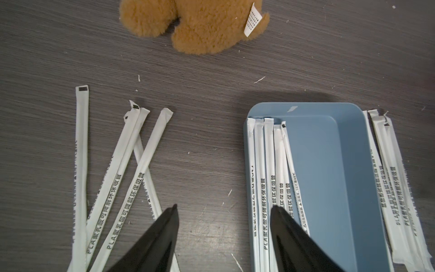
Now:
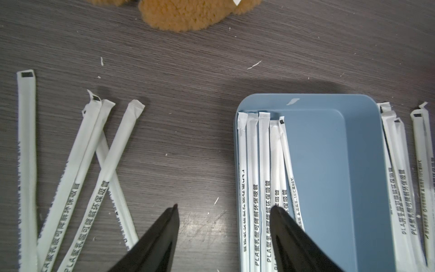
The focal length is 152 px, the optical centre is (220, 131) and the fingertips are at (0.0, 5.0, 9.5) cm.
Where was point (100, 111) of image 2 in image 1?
[139, 117]
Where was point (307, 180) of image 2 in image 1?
[308, 175]
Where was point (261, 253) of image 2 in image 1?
[269, 238]
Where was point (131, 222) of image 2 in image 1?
[159, 209]
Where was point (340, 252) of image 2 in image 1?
[340, 246]
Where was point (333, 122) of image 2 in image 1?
[327, 127]
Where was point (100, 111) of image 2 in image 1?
[138, 117]
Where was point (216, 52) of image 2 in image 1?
[228, 70]
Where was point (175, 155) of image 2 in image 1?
[196, 153]
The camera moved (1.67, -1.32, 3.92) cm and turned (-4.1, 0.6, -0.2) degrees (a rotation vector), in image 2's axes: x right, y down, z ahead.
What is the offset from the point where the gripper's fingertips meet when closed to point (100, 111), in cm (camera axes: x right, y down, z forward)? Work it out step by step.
Same point in image 1: (139, 117)
Lens distortion: small
Corrected for the turn = (139, 117) rotated by (4.1, -0.6, 0.2) degrees = (136, 106)
Parallax in x = 136 - 100 = 36 px
Pixels from centre = 136 - 220 = -84 px
Depth = (focal length * move right - pixels from centre * move ahead) / parallax = (152 * 1.67 - (-84) * 3.92) / 36 = (253.84 - (-329.28)) / 36 = 583.12 / 36 = 16.2 cm
Right of the camera: about -12.7 cm
Down from the camera: about -2.0 cm
From the fingertips = (right, down, depth) - fingertips = (-12.7, -2.0, 16.2) - (0.0, 5.0, 9.5) = (-12.7, -7.0, 6.7) cm
Between the fingers? no
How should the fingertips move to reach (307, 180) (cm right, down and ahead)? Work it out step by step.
Same point in image 1: (308, 175)
Lens distortion: small
Corrected for the turn = (308, 175) rotated by (4.1, -0.6, 0.2) degrees = (304, 164)
Parallax in y = 164 - 180 = -16 px
Pixels from centre = 164 - 131 = 33 px
Depth = (focal length * move down - pixels from centre * move ahead) / parallax = (152 * (-1.32) - 33 * 3.92) / (-16) = (-200.64 - 129.36) / (-16) = -330 / (-16) = 20.6 cm
Right of the camera: about 11.8 cm
Down from the camera: about 6.1 cm
From the fingertips = (right, down, depth) - fingertips = (11.8, 6.1, 20.6) - (0.0, 5.0, 9.5) = (11.8, 1.1, 11.1) cm
Between the fingers? no
